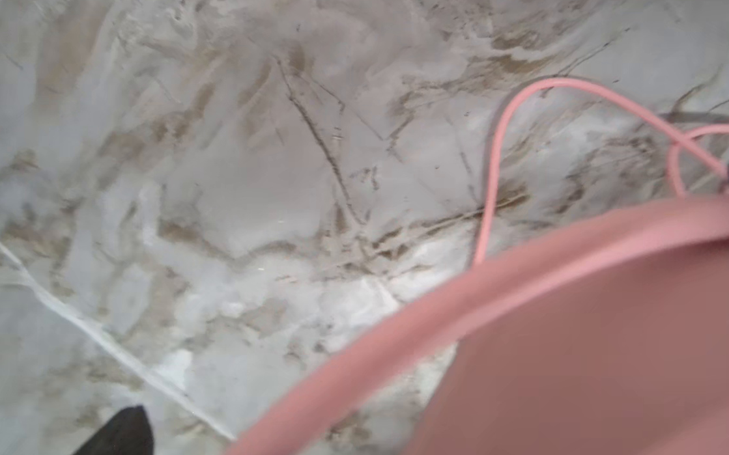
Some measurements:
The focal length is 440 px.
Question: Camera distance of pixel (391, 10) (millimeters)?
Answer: Depth: 214 millimeters.

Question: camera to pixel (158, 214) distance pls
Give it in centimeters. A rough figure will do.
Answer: Around 22 centimeters.

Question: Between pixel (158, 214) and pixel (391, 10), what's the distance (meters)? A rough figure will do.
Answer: I get 0.15 meters.

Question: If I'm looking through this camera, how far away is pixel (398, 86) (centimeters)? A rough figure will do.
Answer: Roughly 21 centimeters from the viewpoint.

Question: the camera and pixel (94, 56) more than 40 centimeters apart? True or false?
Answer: False

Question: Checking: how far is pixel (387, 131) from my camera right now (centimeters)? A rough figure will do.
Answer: Estimated at 22 centimeters.

